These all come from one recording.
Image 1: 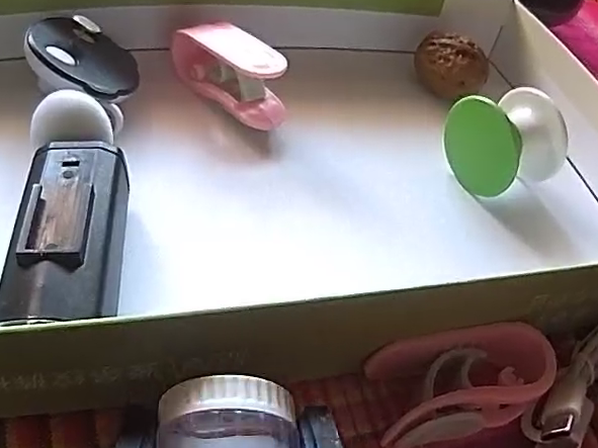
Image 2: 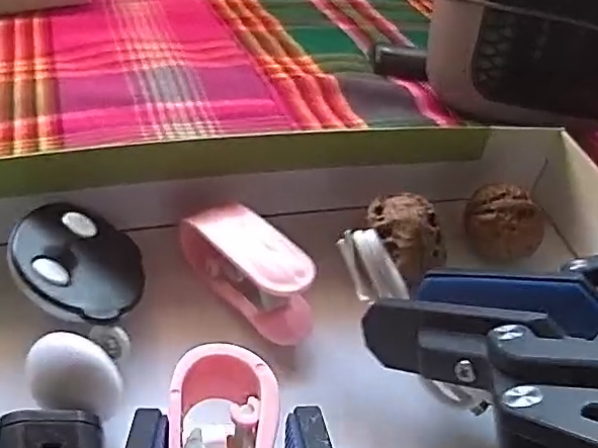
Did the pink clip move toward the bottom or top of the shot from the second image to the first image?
top
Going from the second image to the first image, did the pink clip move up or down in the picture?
up
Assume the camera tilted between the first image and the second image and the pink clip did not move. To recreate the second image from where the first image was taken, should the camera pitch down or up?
up
